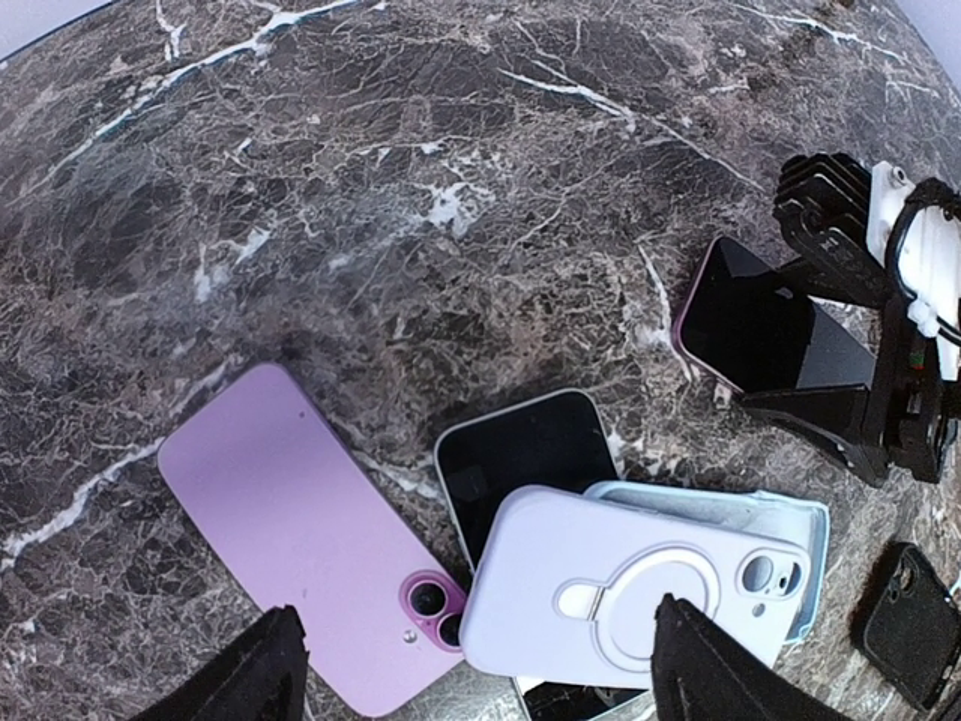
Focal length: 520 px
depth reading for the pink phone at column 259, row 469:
19 centimetres.
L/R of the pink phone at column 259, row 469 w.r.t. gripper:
Left.
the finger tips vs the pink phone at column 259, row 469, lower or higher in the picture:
Lower.
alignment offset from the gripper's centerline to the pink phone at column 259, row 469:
Left 9 centimetres, then down 3 centimetres.
